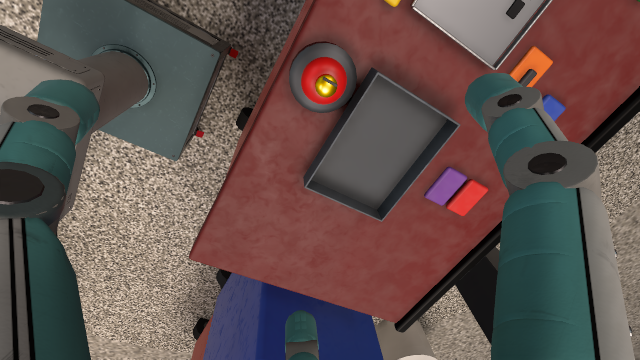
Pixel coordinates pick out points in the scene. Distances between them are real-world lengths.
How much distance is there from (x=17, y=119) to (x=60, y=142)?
1.3 centimetres

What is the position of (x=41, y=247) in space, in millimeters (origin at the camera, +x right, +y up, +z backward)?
(-61, -15, -67)

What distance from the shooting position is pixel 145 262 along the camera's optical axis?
1828 mm

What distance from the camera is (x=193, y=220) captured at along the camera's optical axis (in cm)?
171.0

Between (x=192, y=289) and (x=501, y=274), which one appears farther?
(x=192, y=289)

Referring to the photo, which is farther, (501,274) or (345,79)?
(345,79)

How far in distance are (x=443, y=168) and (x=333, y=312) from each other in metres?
0.753

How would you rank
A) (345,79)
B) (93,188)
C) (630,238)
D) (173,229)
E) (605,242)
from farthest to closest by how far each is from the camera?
(630,238)
(173,229)
(93,188)
(345,79)
(605,242)

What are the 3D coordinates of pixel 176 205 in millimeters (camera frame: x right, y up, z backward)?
(-775, -138, -1650)

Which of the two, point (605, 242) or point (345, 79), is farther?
point (345, 79)

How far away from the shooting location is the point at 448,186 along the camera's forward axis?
2.270ft

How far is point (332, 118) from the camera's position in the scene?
1.965 ft

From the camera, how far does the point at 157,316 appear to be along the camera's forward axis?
2076 millimetres

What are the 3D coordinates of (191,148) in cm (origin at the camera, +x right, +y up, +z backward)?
(-62.9, 15.4, -149.6)

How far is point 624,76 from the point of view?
0.614 metres

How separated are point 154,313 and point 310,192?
196.2 cm

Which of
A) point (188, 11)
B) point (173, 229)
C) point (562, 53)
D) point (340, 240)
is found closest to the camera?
point (562, 53)

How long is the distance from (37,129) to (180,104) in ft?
3.644

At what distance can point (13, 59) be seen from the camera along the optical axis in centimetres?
44.9

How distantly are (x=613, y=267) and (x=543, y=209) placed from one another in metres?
0.017

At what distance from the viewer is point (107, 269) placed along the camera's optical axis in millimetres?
1827

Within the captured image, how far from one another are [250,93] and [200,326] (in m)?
1.623

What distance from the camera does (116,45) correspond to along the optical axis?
38.39 inches
